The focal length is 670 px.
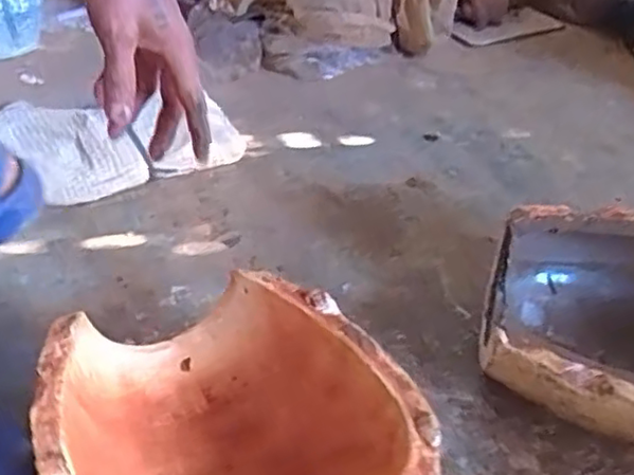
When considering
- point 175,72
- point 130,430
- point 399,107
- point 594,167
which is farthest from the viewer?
point 399,107

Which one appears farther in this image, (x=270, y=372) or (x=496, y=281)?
(x=496, y=281)

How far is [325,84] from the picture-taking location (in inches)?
49.01

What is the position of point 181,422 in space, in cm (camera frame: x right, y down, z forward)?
(-13.0, 17.8, 62.4)

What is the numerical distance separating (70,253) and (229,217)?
8.72 inches

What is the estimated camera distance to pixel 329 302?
63.4 centimetres

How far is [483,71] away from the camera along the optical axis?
1.45 m

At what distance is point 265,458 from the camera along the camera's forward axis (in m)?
0.60

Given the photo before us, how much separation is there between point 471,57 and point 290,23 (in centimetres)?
41.3

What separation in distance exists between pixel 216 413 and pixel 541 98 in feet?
3.13

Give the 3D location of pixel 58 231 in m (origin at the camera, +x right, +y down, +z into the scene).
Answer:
(-0.338, -0.007, 0.869)

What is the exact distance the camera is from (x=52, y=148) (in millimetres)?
976

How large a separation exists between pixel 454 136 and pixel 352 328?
64.3cm

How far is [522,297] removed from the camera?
0.77 meters

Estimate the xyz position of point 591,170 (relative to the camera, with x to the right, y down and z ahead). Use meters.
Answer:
(0.416, -0.097, 1.078)

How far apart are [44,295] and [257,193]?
0.34 metres

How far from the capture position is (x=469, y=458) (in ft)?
2.18

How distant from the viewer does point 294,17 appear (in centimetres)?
127.9

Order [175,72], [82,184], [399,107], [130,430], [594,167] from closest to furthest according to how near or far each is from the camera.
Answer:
[175,72] < [130,430] < [82,184] < [594,167] < [399,107]

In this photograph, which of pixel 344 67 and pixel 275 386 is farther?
pixel 344 67

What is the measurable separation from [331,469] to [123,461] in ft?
0.60

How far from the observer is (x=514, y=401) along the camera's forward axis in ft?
2.44

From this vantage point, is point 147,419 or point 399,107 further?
point 399,107
